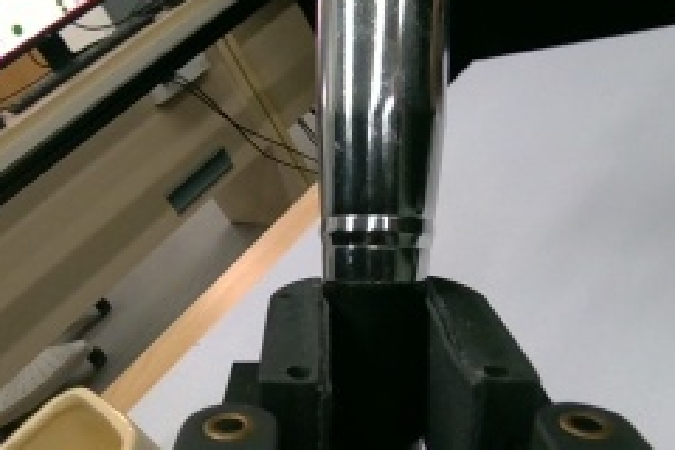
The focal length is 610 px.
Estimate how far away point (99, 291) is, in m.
1.499
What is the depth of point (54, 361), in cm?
186.5
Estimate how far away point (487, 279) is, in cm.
35.2
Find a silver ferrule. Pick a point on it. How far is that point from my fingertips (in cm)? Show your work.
Where the fingertips would meet: pixel (362, 335), depth ≈ 11.4 cm
Silver ferrule: pixel (381, 1), depth ≈ 8.8 cm
Forward = object depth - fingertip depth = 8.8 - 11.4 = -2.6 cm
Right of the fingertips ≈ 0.1 cm
Down from the fingertips ≈ -5.0 cm
Straight-line distance = √(forward² + right² + down²) = √((-2.6)² + 0.1² + (-5.0)²) = 5.6 cm
